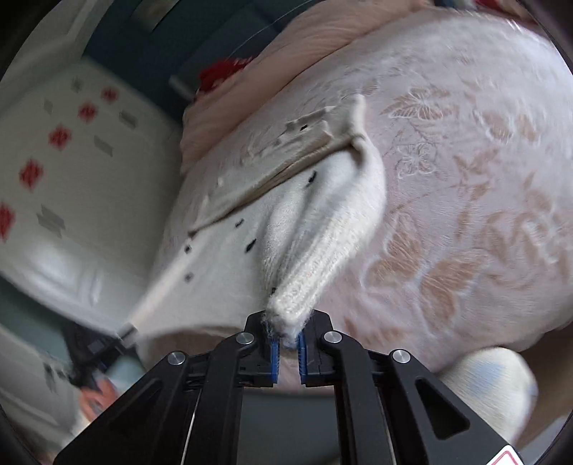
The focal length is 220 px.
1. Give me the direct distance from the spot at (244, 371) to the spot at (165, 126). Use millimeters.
Around 2417 mm.
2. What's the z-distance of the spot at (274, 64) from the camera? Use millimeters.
Around 785 mm.
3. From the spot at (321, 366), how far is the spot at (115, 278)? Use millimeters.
Around 1503 mm.
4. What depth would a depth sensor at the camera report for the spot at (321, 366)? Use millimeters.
Around 73 mm.
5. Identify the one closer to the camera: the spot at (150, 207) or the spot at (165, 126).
The spot at (150, 207).
